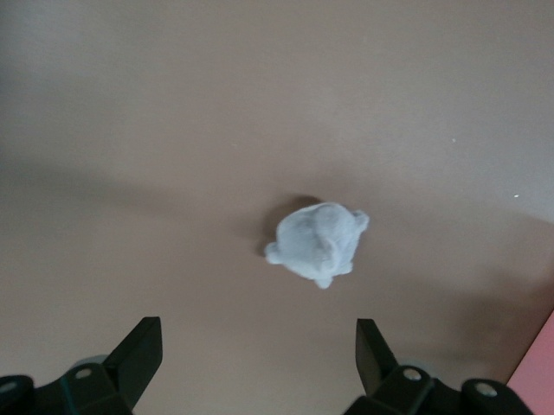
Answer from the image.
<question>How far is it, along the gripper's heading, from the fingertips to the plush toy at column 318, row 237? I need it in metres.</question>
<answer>0.193 m.</answer>
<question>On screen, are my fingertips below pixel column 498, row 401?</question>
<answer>No.</answer>
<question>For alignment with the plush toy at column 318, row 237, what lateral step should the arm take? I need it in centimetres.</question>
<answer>5.0 cm to the right.</answer>
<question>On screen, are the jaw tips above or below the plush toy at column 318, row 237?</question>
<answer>Below.</answer>
